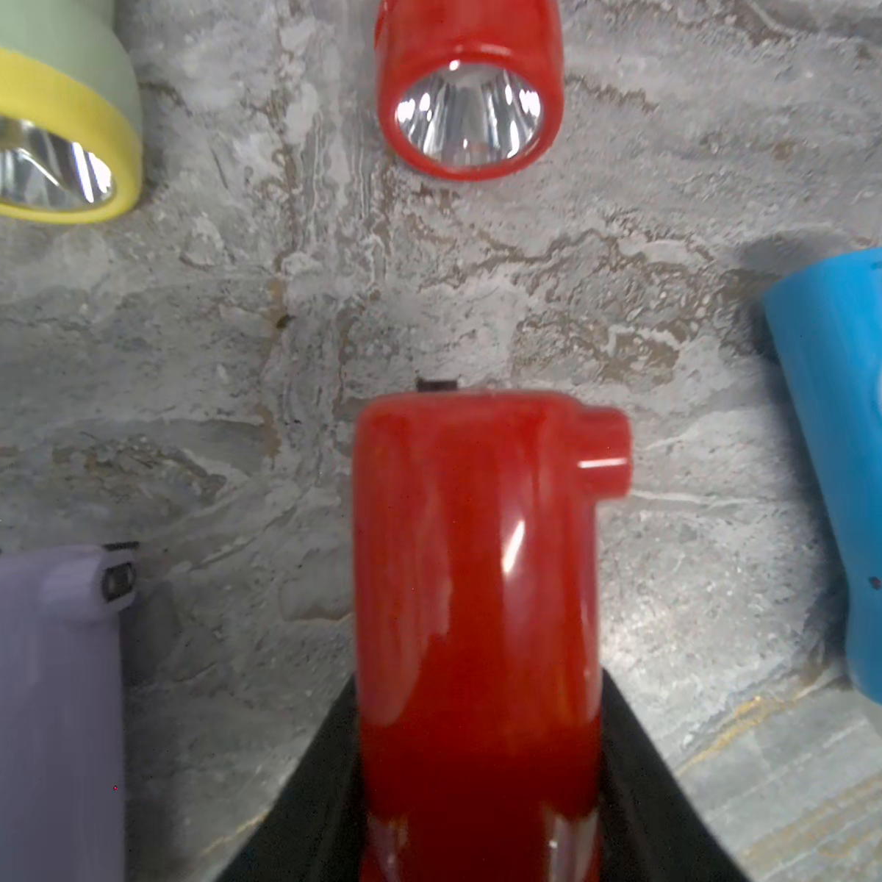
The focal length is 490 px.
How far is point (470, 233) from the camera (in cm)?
14.2
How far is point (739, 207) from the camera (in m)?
0.15
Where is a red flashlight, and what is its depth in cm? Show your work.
Location: (467, 56)
Edges: (378, 90), (562, 90)
Size in the image = 562 − 378 = 184 px
Real size ≈ 4.2 cm
Distance = focal length × real size / size in the image = 490 × 4.2 / 184 = 11.2 cm
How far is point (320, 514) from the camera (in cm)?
13.0
